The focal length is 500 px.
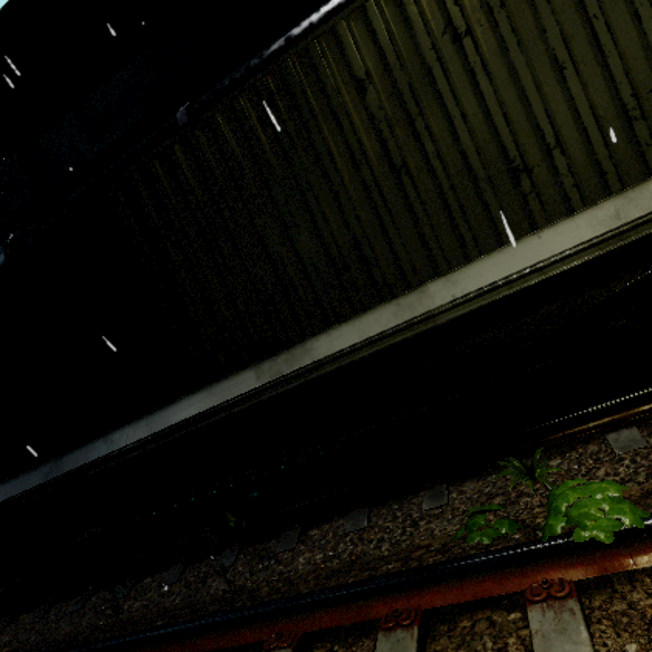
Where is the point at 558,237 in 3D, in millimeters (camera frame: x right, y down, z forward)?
(1840, -668, 4084)

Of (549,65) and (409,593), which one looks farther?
(549,65)

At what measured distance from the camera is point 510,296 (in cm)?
413

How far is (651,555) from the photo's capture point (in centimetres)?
218

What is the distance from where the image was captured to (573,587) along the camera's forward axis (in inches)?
87.0

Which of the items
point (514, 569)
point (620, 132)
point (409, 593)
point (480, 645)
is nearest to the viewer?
point (480, 645)

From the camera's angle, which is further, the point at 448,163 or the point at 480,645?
the point at 448,163

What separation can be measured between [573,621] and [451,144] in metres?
3.67

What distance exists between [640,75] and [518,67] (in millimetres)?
869

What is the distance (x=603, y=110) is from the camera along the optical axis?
407 cm

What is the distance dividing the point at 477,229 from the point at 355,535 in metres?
2.89

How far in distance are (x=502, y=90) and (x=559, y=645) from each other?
3972mm

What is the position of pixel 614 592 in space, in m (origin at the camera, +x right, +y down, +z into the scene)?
(1.36, 1.26, 2.23)

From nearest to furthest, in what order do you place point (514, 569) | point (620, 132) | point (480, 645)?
point (480, 645)
point (514, 569)
point (620, 132)

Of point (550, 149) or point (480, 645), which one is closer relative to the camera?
point (480, 645)

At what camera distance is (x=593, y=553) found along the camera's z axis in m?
2.29

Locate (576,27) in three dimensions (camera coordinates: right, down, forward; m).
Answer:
(1.89, -2.21, 4.09)

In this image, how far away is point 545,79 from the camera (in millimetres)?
4174

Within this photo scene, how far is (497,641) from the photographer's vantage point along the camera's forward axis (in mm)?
2212

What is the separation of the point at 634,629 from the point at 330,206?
3.88 metres

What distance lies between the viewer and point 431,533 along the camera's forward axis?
3801 millimetres

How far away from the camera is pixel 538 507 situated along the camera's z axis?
352 centimetres

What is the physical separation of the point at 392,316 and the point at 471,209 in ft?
3.64
